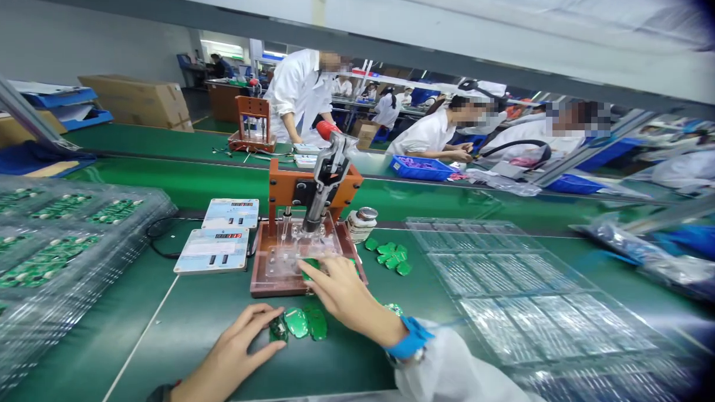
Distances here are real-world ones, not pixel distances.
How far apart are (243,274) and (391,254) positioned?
0.334 m

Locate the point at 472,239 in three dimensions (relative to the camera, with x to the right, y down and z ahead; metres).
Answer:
(0.322, 0.150, 0.637)

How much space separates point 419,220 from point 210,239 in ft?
1.850

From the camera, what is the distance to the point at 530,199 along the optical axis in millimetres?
1220

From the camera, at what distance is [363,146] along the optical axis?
3.579m

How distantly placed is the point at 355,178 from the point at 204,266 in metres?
0.335

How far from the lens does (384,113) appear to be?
3.547 meters

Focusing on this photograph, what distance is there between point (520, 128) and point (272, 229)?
1905 mm

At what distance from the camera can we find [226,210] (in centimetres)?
38.9

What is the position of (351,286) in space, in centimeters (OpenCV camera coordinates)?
(-0.9, 14.9, 24.7)

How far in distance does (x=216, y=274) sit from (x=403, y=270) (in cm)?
39.5

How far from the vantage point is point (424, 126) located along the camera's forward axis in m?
1.198

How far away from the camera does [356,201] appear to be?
182.2cm

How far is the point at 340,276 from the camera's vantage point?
0.253 metres

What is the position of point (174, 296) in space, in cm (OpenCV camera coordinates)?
(-30.5, 21.7, 24.3)

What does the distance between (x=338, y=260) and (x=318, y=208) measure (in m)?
0.118

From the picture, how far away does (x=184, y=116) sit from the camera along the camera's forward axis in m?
1.595

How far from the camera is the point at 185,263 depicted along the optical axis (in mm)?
267
